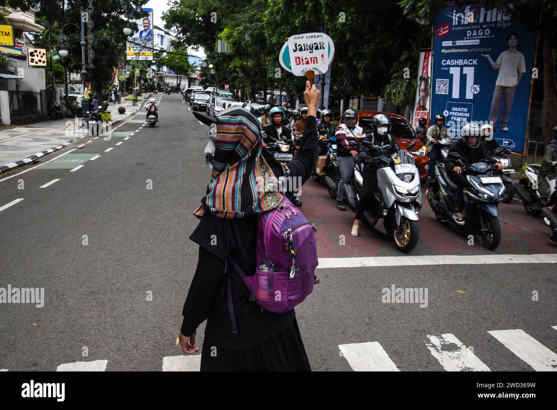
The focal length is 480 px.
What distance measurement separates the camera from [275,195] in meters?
2.22

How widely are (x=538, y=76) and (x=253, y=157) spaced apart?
14918 mm

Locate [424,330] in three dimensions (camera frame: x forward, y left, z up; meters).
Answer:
(4.30, -1.30, -1.11)

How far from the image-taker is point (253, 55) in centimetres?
3734

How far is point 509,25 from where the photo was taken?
42.4ft

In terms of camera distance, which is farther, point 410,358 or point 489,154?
point 489,154

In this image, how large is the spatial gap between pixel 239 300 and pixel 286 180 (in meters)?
0.72

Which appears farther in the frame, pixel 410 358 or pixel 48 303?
pixel 48 303

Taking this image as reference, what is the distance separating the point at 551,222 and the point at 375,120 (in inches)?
119

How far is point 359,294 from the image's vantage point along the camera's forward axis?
5.05m

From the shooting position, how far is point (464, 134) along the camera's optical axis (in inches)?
293

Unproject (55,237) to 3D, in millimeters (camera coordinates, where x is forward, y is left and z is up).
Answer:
(6730, 3105, -453)

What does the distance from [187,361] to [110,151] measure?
14.3 m

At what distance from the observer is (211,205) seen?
83.7 inches

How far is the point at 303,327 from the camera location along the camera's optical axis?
4.28 m

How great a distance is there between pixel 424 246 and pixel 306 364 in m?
4.87

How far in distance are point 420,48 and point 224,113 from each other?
1534 cm

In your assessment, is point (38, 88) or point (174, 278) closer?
point (174, 278)

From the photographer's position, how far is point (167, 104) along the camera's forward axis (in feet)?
179

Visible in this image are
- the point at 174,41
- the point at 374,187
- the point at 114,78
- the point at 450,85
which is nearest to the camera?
the point at 374,187

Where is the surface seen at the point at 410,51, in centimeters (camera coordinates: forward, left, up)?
(1677, -458, 532)

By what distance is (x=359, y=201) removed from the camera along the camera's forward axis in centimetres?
730

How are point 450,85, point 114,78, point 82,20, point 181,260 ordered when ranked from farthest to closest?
1. point 114,78
2. point 82,20
3. point 450,85
4. point 181,260
